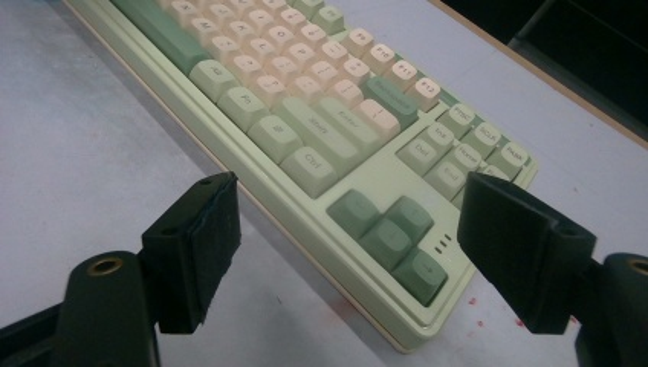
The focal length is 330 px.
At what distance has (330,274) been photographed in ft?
0.478

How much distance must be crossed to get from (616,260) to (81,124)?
20.2cm

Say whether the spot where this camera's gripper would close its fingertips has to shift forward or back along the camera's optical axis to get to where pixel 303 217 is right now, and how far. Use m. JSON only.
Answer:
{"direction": "forward", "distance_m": 0.032}

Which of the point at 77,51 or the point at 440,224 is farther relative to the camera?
the point at 77,51

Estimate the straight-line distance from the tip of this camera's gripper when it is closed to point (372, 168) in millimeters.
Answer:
60

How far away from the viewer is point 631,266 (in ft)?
0.202

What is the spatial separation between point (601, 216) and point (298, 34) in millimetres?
265

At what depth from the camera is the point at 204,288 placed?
7.4 cm

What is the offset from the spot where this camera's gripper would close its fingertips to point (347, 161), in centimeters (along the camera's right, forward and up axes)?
(0.3, 4.6, 1.7)

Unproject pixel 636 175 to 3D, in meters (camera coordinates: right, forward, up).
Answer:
(0.302, 0.318, 0.008)

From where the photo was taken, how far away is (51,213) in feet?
0.429

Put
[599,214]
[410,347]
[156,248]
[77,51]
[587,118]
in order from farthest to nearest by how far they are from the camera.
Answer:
1. [587,118]
2. [599,214]
3. [77,51]
4. [410,347]
5. [156,248]

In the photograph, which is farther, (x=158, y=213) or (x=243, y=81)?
(x=243, y=81)

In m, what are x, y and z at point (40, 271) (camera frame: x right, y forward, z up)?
(-0.101, 0.118, -0.032)

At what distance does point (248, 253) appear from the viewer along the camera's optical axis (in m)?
0.147

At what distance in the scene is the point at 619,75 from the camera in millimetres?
1269

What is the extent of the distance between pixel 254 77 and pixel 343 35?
8.8 centimetres

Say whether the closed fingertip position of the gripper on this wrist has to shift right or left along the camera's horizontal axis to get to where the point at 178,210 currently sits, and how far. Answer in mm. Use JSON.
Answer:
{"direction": "left", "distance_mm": 42}

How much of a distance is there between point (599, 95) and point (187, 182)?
5.598 feet

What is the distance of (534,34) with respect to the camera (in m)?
1.385

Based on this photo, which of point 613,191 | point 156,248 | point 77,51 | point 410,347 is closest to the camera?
point 156,248

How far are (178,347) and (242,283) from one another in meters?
0.032

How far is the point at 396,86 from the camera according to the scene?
21.1cm

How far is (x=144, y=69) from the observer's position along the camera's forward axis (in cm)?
17.4

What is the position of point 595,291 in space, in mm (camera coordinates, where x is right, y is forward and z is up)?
(51, 62, -20)

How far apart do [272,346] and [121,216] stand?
0.082 m

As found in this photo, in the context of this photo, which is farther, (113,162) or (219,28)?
(219,28)
